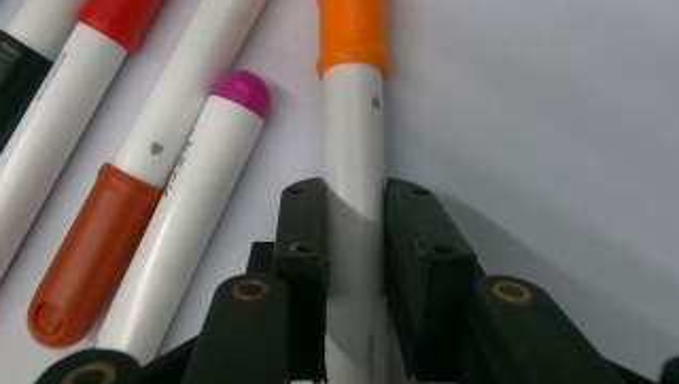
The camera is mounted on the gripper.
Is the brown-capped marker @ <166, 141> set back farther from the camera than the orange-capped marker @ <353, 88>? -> yes
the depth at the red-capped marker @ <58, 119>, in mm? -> Looks like 124 mm.
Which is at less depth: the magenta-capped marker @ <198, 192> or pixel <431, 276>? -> Pixel <431, 276> is in front.
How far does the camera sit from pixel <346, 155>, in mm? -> About 92 mm.
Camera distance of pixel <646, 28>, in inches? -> Approximately 4.5 in.
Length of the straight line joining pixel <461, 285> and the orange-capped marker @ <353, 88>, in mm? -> About 44 mm.
